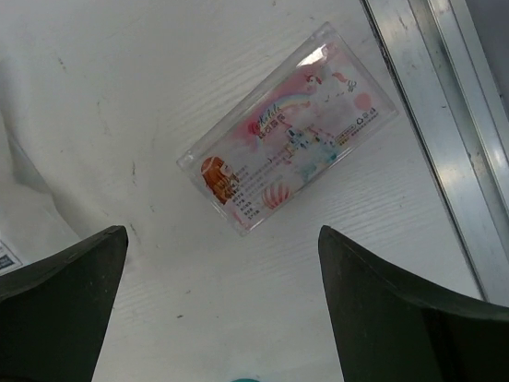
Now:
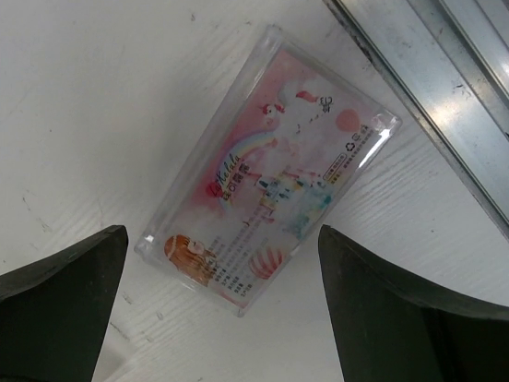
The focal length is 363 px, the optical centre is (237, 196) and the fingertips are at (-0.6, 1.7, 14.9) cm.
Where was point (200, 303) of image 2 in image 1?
[213, 219]
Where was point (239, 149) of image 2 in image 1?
[281, 103]
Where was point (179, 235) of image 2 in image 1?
[216, 157]
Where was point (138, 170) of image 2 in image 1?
[199, 101]
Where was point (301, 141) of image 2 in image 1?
[326, 108]
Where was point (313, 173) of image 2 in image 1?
[329, 134]
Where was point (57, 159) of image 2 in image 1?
[138, 78]
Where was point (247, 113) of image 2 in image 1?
[295, 77]
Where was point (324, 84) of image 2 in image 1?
[353, 72]
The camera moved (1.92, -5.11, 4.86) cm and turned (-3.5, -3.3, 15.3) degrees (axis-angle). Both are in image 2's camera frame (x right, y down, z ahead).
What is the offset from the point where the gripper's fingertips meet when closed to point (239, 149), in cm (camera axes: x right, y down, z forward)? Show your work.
In image 1: (281, 103)
Lens distortion: small
Without the rotation = (281, 103) rotated by (3.5, 3.3, -15.3) degrees = (273, 67)
Disparity in y = 67 − 149 = -82 px
Pixels from centre = 67 − 196 = -129 px
Depth = (focal length × move down − pixels from centre × move ahead) / disparity = (363 × (-5.11) − (-129) × 4.86) / (-82) = (-1854.93 − (-626.94)) / (-82) = -1227.99 / (-82) = 15.0 cm
Right of the camera = (x − centre x) × depth / focal length = (239 − 237) × 15.0 / 363 = 0.1 cm
Down from the camera = (y − centre y) × depth / focal length = (149 − 196) × 15.0 / 363 = -1.9 cm
From the fingertips = (right, down, depth) − fingertips = (0.1, -1.9, 15.0) − (-0.6, 1.7, 14.9) = (0.7, -3.6, 0.1) cm
If I closed now, would that point be between the fingertips? no
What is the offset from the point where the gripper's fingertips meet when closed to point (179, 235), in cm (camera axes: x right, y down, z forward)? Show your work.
In image 1: (216, 157)
Lens distortion: small
Without the rotation = (216, 157) rotated by (3.5, 3.3, -15.3) degrees = (224, 139)
Disparity in y = 139 − 235 = -96 px
Pixels from centre = 139 − 196 = -57 px
Depth = (focal length × move down − pixels from centre × move ahead) / disparity = (363 × (-5.11) − (-57) × 4.86) / (-96) = (-1854.93 − (-277.02)) / (-96) = -1577.91 / (-96) = 16.4 cm
Right of the camera = (x − centre x) × depth / focal length = (179 − 237) × 16.4 / 363 = -2.6 cm
Down from the camera = (y − centre y) × depth / focal length = (235 − 196) × 16.4 / 363 = 1.8 cm
From the fingertips = (right, down, depth) − fingertips = (-2.6, 1.8, 16.4) − (-0.6, 1.7, 14.9) = (-2.0, 0.1, 1.5) cm
If I closed now, would that point be between the fingertips? maybe
